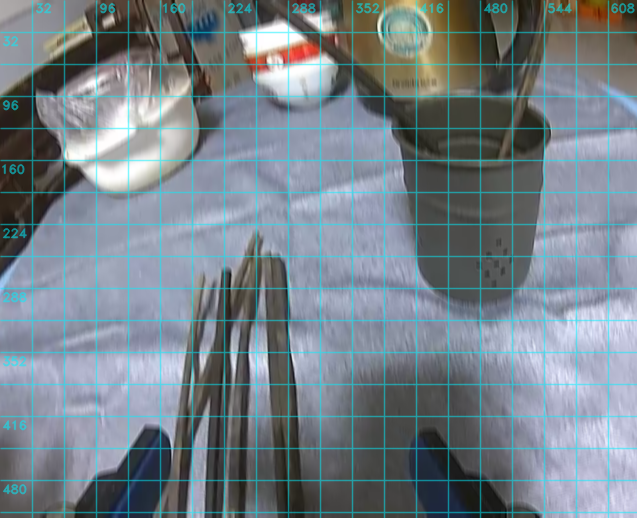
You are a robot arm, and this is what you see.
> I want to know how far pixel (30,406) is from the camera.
approx. 25.9 cm
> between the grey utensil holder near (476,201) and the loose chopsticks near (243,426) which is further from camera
the loose chopsticks
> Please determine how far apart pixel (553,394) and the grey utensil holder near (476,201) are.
approx. 10.5 cm
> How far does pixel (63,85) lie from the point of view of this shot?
approx. 57.0 cm
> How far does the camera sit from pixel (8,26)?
approx. 123.5 cm
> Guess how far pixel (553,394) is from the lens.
approx. 17.7 cm
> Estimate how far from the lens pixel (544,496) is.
approx. 14.4 cm
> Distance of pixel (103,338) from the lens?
approx. 28.8 cm
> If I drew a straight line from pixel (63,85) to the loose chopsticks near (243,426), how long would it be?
approx. 67.8 cm
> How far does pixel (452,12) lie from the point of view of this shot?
approx. 32.1 cm
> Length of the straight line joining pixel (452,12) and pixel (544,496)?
approx. 38.4 cm
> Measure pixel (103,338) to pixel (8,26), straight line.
approx. 194.0 cm
